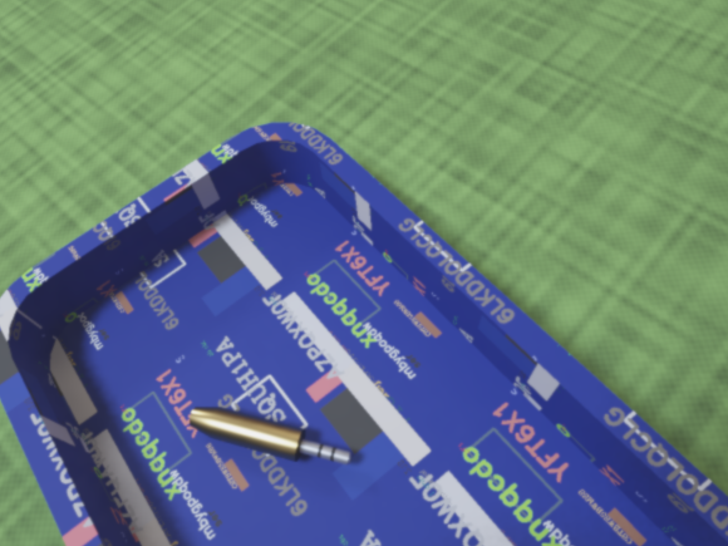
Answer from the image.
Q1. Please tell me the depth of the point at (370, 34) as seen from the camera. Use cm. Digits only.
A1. 24.2

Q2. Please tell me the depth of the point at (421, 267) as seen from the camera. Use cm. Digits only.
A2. 16.6

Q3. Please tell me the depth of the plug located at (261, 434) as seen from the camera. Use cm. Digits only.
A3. 15.2

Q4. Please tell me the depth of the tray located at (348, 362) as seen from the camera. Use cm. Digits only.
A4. 17.0

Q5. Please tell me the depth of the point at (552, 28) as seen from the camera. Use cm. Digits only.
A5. 23.5

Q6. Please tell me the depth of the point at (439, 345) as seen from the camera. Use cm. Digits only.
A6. 17.1

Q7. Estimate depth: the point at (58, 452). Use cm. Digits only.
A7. 13.8

